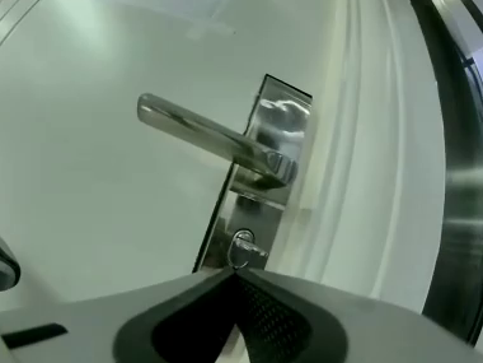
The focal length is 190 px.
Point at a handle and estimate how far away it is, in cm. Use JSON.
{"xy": [155, 112], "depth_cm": 12.2}
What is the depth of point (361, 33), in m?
0.24
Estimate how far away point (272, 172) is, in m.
0.15
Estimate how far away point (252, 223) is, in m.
0.19
